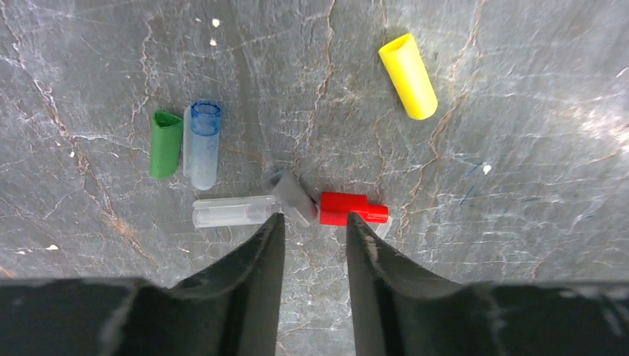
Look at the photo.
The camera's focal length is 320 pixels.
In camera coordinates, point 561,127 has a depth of 13.6 centimetres.
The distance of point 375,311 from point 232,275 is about 3.6 centimetres.
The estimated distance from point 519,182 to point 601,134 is 3.7 centimetres.
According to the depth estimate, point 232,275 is 7.9 centimetres from the camera.
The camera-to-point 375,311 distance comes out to 7.7 centimetres.
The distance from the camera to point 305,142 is 14.6 centimetres.
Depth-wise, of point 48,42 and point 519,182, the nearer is point 48,42.
